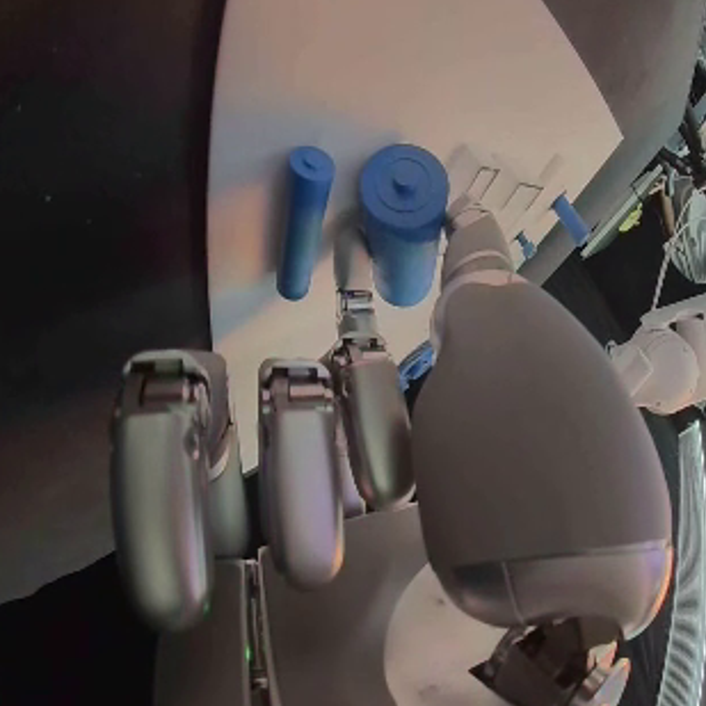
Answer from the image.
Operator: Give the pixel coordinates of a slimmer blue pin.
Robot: (305, 218)
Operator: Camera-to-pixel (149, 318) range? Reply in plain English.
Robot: About 110 millimetres.
